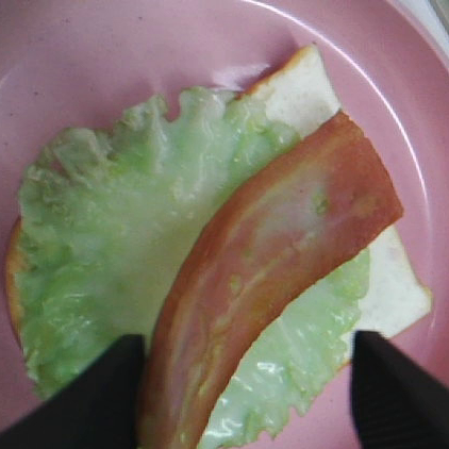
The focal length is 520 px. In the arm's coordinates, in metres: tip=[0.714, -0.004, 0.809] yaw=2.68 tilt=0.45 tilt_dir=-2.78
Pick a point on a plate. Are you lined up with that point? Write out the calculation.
Plate: pixel (32, 69)
Going straight down, the gripper lands at: (246, 369)
Error right in the picture ~ -0.049 m
Error up in the picture ~ 0.080 m
Picture right, in the arm's axes = (cos(yaw), sin(yaw)) = (cos(2.68), sin(2.68)) = (-0.895, 0.445)
Picture up, in the arm's axes = (-sin(yaw), cos(yaw)) = (-0.445, -0.895)
Move = error right * picture right + error up * picture up = -0.049 * (-0.895, 0.445) + 0.080 * (-0.445, -0.895) = (0.008, -0.093) m
Goal = tip + move = (0.714, -0.004) + (0.008, -0.093) = (0.722, -0.097) m
Length of the move = sqrt(0.008**2 + (-0.093)**2) = 0.093 m
Lined up (within 0.02 m)? 0.093 >= 0.02, so no
